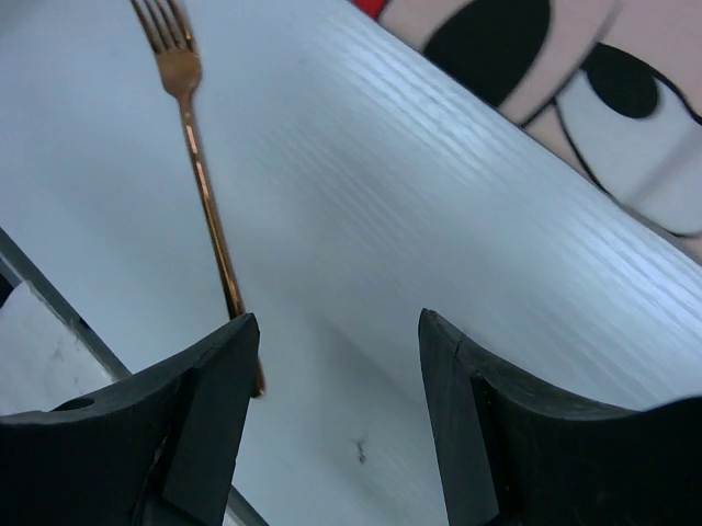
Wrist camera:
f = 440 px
Q1. Report the depth value at pixel column 225, row 248. Use mm. No need to be exact. Tell me briefly.
A1. Along the camera's viewing axis, pixel column 225, row 248 is 212 millimeters out.

Q2. I need to know if pixel column 166, row 244 is closer than 300 millimeters to the camera.
A2. Yes

Q3. How far back from the lens is pixel column 321, row 26 (mm)? No need to be exact. Tell me briefly.
A3. From the lens, pixel column 321, row 26 is about 187 millimeters away.

Q4. Estimate how far from the lens pixel column 416, row 53 is. Use mm. No need to be exact. Tell me briefly.
A4. In camera coordinates, pixel column 416, row 53 has a depth of 177 millimeters.

Q5. So how far away from us is pixel column 161, row 353 in this picture (mm)? No need to be exact. Tell me briefly.
A5. Looking through the camera, pixel column 161, row 353 is about 230 millimeters away.

